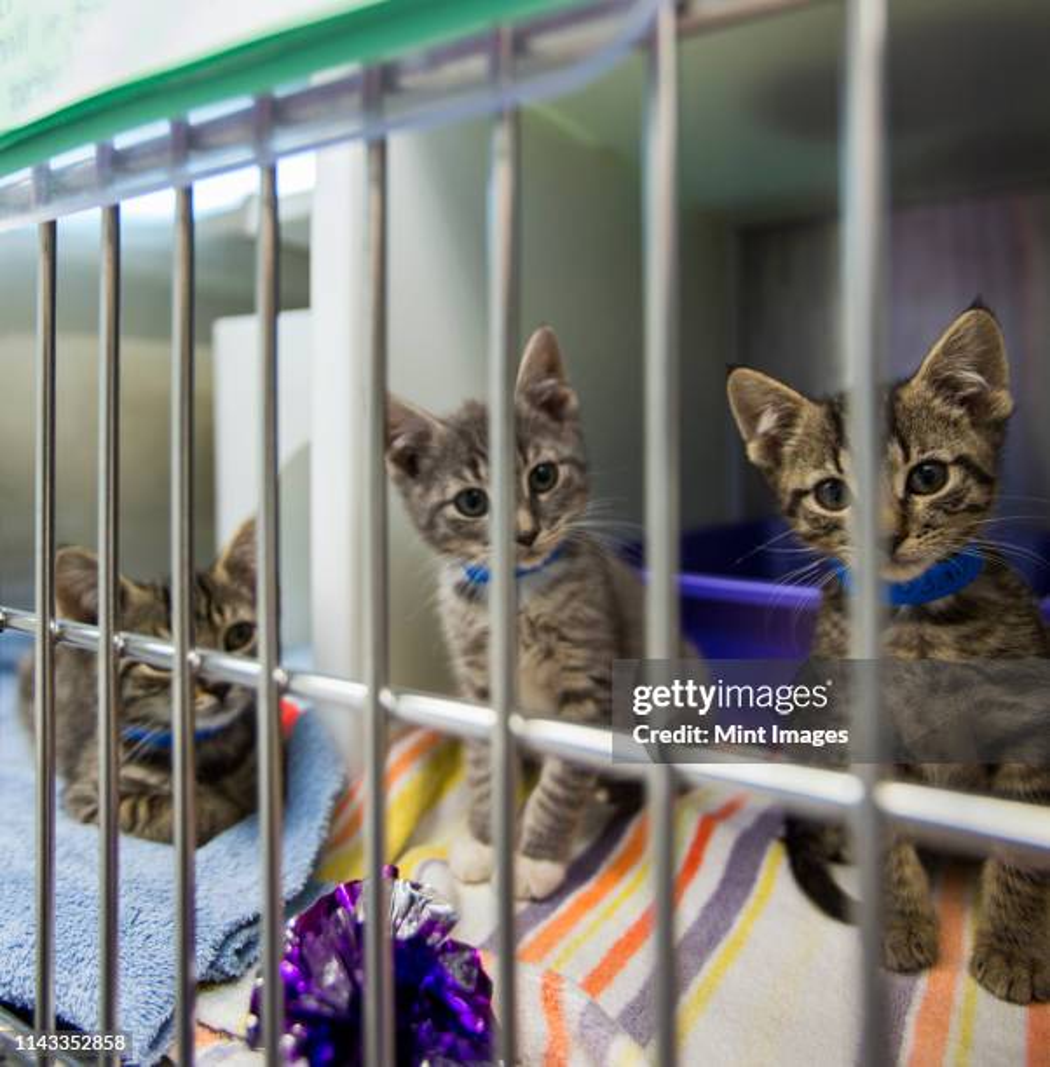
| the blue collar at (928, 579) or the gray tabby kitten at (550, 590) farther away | The gray tabby kitten |
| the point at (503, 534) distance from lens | 11.4 inches |
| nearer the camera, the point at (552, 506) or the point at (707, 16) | The point at (707, 16) |
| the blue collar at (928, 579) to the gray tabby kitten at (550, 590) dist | 7.5 inches |
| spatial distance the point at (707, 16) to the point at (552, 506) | 12.3 inches |
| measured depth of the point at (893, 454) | 17.0 inches |
